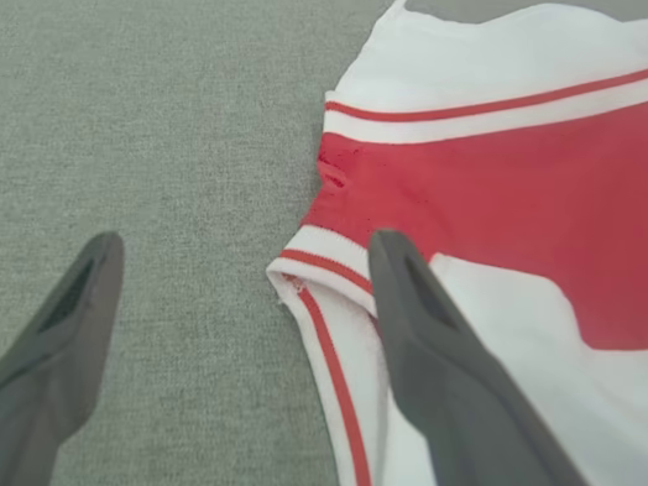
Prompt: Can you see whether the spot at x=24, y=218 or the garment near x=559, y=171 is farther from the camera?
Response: the garment near x=559, y=171

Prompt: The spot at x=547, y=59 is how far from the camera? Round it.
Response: 26 cm

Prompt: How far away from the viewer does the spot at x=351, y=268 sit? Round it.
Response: 18 cm

